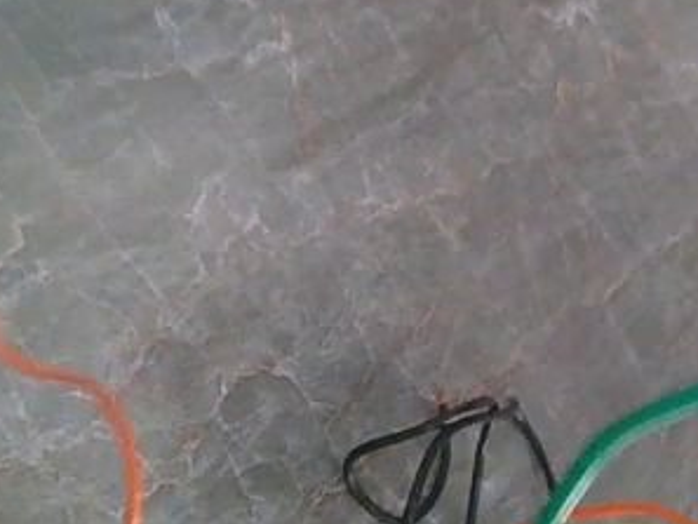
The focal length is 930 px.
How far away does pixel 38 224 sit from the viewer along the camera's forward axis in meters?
0.202

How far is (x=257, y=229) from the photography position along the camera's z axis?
233 mm

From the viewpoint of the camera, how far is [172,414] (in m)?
0.213

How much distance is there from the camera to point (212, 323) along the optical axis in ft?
0.730

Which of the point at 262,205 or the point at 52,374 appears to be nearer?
the point at 52,374

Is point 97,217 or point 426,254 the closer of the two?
point 97,217

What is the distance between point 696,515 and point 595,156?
0.129 meters

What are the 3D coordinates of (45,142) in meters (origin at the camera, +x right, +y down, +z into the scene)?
(-0.067, -0.027, 0.206)

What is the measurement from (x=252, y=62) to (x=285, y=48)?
12 mm

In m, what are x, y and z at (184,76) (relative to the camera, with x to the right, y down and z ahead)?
(-0.040, -0.046, 0.228)

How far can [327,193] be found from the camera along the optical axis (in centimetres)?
24.7

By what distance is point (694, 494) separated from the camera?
31.7 centimetres

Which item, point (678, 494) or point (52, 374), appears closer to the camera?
point (52, 374)

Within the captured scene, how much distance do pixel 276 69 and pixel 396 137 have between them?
0.041 meters

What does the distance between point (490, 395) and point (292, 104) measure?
0.332 ft

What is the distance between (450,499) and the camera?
255 mm

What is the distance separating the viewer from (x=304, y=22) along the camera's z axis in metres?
0.252

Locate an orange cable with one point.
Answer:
(31, 372)

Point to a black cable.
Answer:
(433,480)
